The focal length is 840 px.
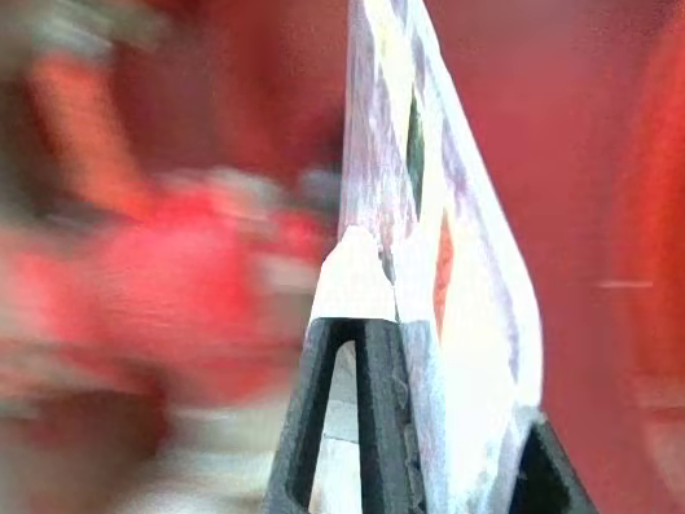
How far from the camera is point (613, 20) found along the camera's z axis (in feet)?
1.29

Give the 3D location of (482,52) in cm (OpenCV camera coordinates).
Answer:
(7.0, -10.2, 42.4)

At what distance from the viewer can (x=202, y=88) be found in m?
0.46

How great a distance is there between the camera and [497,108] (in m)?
0.43

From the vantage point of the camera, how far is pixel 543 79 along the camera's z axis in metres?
0.42

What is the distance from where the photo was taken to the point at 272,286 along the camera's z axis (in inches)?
15.20

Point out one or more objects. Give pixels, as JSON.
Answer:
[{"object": "inspection card", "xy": [444, 257]}]

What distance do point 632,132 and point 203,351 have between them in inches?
8.94

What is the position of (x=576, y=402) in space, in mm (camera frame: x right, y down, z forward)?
(128, 79, 451)

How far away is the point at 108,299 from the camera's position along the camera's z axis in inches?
15.95

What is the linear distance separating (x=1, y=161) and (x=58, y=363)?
4.57 inches

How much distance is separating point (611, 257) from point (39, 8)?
30.0 cm

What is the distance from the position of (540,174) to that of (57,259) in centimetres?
25.3

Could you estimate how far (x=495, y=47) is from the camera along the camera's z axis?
16.55 inches

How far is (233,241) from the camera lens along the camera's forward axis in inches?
15.16
